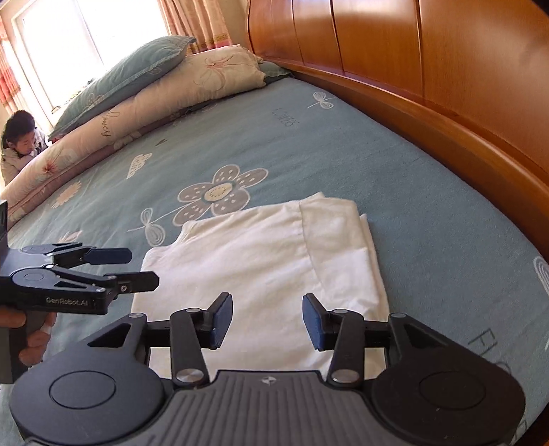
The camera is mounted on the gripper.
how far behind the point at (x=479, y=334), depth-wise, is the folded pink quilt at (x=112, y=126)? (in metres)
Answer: 0.622
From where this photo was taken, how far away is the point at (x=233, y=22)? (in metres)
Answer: 1.787
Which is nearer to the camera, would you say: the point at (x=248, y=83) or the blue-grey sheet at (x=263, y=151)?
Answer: blue-grey sheet at (x=263, y=151)
